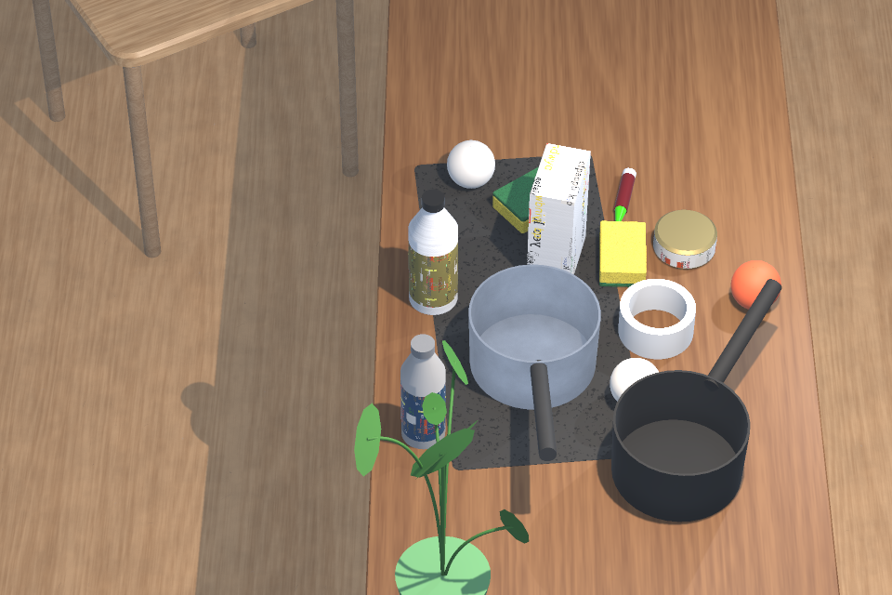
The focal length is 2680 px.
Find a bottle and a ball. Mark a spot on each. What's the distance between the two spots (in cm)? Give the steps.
Bottle: at (433, 257), depth ~ 348.6 cm
Ball: at (752, 281), depth ~ 353.1 cm
Offset across the image ~ 42.0 cm
Depth offset = 353.1 - 348.6 = 4.5 cm
Total distance = sqrt(offset across the image**2 + depth offset**2) = sqrt(42.0**2 + 4.5**2) = 42.2 cm
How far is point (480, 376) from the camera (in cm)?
346.7
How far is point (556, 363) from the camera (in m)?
3.396
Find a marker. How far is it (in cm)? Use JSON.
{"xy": [624, 193], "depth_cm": 369.7}
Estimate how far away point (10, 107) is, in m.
4.749
